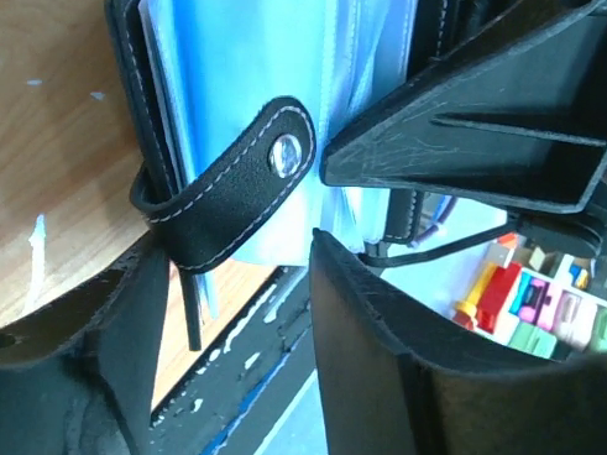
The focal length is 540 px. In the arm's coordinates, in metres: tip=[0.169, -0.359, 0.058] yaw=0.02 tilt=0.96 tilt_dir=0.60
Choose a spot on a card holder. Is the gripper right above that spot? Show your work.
Card holder: pixel (203, 215)
Where the gripper would land: (125, 187)
Gap right in the picture ≈ -0.020 m, ignoring height (the point only appears right of the landing spot because of the viewpoint)
Gap up in the picture ≈ 0.017 m, ignoring height (the point only appears below the landing spot because of the viewpoint)
Picture right, in the arm's axes = (cos(yaw), sin(yaw)) = (cos(0.02), sin(0.02)) = (1.000, 0.020)
Picture up, in the arm's axes = (-sin(yaw), cos(yaw)) = (-0.020, 1.000)
Move = gap right × picture right + gap up × picture up = -0.020 × (1.000, 0.020) + 0.017 × (-0.020, 1.000) = (-0.020, 0.017) m
New position = tip + move = (0.169, -0.359) + (-0.020, 0.017) = (0.149, -0.342) m
Length of the move = √((-0.020)² + 0.017²) = 0.026 m
Lined up (within 0.02 m)? 0.026 ≥ 0.02, so no
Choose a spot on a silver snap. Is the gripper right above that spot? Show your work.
Silver snap: pixel (287, 153)
Where the gripper would land: (125, 187)
Gap right in the picture ≈ 0.006 m
Gap up in the picture ≈ 0.028 m
Picture right, in the arm's axes = (cos(yaw), sin(yaw)) = (cos(0.02), sin(0.02)) = (1.000, 0.020)
Picture up, in the arm's axes = (-sin(yaw), cos(yaw)) = (-0.020, 1.000)
Move = gap right × picture right + gap up × picture up = 0.006 × (1.000, 0.020) + 0.028 × (-0.020, 1.000) = (0.005, 0.028) m
New position = tip + move = (0.169, -0.359) + (0.005, 0.028) = (0.174, -0.331) m
Length of the move = √(0.005² + 0.028²) = 0.028 m
Lined up (within 0.02 m)? 0.028 ≥ 0.02, so no
